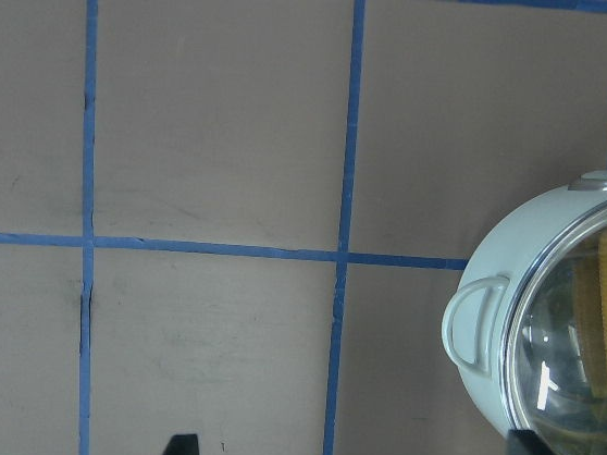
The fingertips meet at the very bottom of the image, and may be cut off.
[request] Is the corn at pixel <585, 267> on the gripper's right or left side?
A) right
B) left
[reply] A
[request] How far apart are the fingertips and the lid at pixel <579, 365>?
A) 8.1 in
B) 13.8 in
[reply] B
[request] How deep is the corn at pixel <585, 267> relative to the fingertips, in the gripper's pointing direction?
A) 10.4 in
B) 19.1 in
[reply] A
[request] Am I supposed to move up or down in my camera frame to point at the corn at pixel <585, 267>?
A) down
B) up
[reply] B
